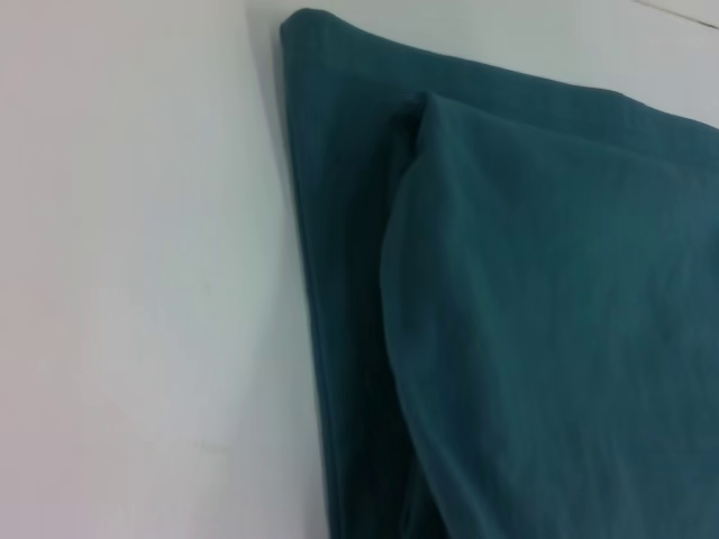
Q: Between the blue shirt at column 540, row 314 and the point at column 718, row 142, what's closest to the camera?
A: blue shirt at column 540, row 314
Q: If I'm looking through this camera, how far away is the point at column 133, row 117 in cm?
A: 22
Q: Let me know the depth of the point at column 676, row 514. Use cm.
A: 24
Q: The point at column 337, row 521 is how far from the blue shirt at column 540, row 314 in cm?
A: 10
